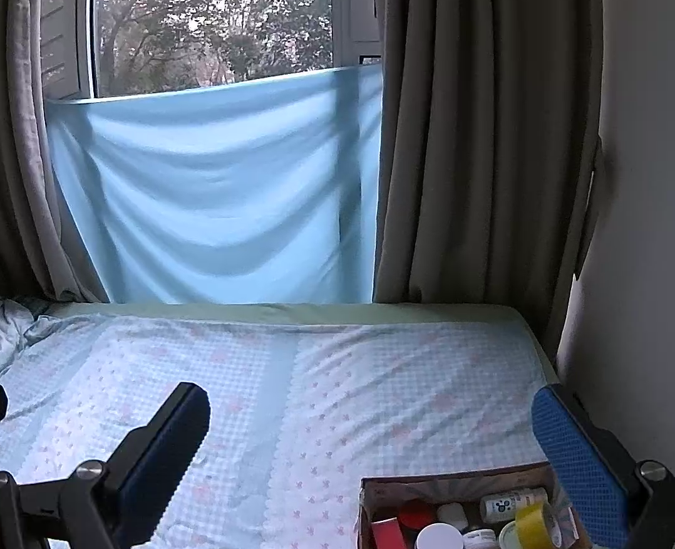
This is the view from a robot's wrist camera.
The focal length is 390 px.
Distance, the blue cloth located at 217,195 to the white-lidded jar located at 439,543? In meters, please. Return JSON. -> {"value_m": 1.089}
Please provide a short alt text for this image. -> A gripper's view of a bed with an open box of items near a curtained window.
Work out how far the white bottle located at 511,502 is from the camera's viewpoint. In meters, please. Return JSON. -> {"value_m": 0.459}
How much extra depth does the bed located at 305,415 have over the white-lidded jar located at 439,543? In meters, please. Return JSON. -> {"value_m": 0.300}
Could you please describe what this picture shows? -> Two gripper fingers extend over a bed with a patterned cover, on which an open box of assorted containers sits, with a window partly covered by a light blue cloth and dark curtains behind it.
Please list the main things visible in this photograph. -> Bed, curtains, window, blue cloth, box of containers, gripper fingers.
